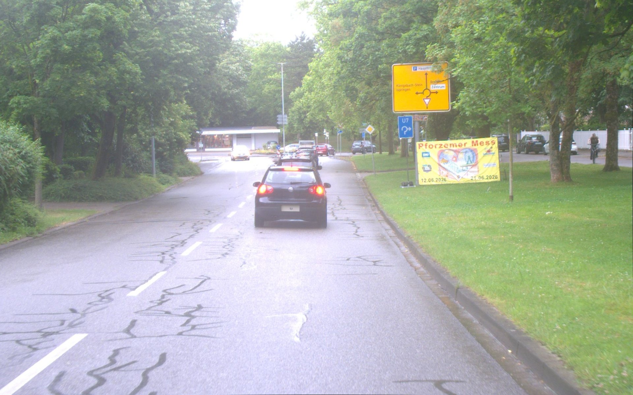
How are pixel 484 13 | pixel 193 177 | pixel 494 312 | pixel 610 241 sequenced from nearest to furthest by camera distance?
pixel 494 312 < pixel 610 241 < pixel 484 13 < pixel 193 177

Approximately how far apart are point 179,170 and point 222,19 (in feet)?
76.3

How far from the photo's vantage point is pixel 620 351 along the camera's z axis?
8.18m

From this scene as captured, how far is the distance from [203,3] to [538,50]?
64.7ft

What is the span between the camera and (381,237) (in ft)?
76.1

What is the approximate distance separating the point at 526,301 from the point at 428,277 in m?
4.23

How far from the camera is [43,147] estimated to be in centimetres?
2744

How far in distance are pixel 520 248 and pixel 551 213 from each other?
916cm

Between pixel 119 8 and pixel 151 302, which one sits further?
pixel 119 8

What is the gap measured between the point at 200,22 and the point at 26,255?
2089cm

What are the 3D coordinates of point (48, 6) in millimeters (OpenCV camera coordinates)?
(-7407, -5173, 31431)

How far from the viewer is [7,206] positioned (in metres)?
25.7

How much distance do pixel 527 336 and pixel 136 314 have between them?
13.6 ft

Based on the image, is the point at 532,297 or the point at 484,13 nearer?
the point at 532,297

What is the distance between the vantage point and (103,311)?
1182 cm

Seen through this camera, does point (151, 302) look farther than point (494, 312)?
Yes

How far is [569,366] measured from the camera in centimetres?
804

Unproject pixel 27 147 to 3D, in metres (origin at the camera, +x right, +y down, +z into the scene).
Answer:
(-6.80, -1.09, 26.76)

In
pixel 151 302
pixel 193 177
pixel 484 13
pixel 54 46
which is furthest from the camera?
pixel 193 177

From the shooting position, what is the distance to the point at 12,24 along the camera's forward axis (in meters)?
35.3

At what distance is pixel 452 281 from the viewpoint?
49.0 ft

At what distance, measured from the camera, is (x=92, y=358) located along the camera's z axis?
8989 millimetres

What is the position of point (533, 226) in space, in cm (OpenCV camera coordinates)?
(424, 64, 2187)
